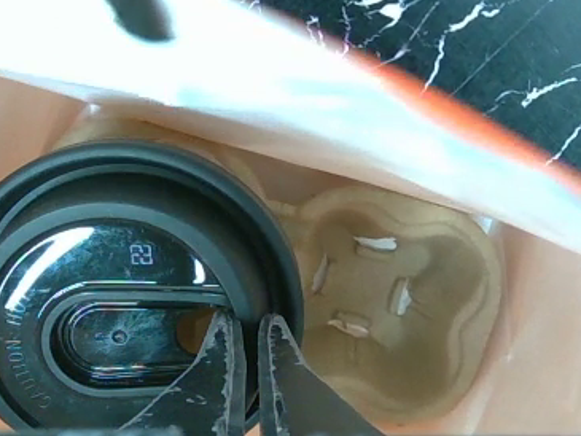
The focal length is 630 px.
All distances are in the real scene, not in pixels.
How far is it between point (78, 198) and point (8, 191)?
0.018 metres

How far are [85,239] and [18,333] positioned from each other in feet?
0.092

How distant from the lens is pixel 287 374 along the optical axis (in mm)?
102

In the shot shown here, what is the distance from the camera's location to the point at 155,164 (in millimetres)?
143

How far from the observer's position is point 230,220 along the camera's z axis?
5.70 inches

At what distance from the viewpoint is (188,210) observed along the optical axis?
0.449 ft

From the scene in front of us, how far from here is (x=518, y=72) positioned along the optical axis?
0.309 meters

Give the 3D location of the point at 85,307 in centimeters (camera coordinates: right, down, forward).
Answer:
(-4.7, 2.0, 13.9)

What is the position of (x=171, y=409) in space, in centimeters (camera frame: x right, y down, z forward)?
(-1.7, 2.7, 8.6)

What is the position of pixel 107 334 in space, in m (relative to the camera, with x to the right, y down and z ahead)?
(-0.043, 0.027, 0.143)

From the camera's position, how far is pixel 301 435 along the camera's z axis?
7.9 centimetres

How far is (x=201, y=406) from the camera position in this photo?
88 millimetres

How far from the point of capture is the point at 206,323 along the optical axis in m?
0.143

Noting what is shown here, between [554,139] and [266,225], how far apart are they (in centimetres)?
22.0

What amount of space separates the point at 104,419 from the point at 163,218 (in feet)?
0.181

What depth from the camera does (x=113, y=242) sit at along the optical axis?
0.134 meters

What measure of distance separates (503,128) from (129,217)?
0.233m

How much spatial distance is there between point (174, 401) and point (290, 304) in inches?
2.51
